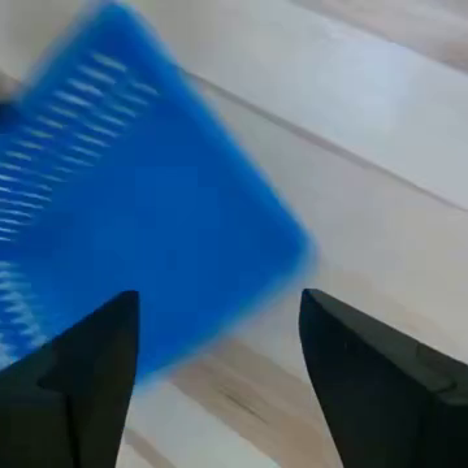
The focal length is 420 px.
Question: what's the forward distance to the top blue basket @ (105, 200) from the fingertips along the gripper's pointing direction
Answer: About 4.8 in.

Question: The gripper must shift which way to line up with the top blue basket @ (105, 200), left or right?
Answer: The answer is left.

